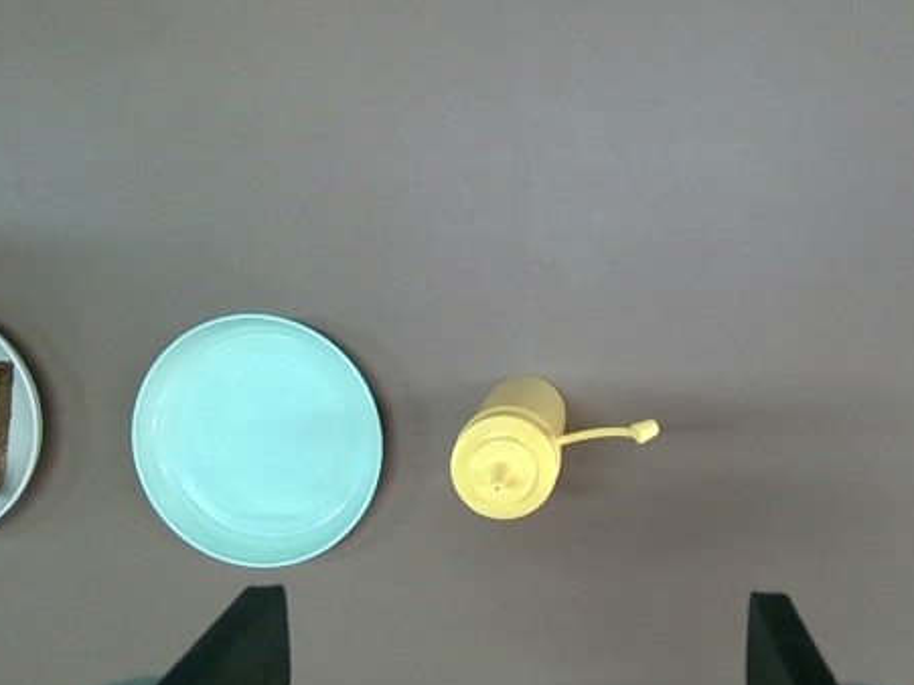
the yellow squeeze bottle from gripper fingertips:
27.6 cm
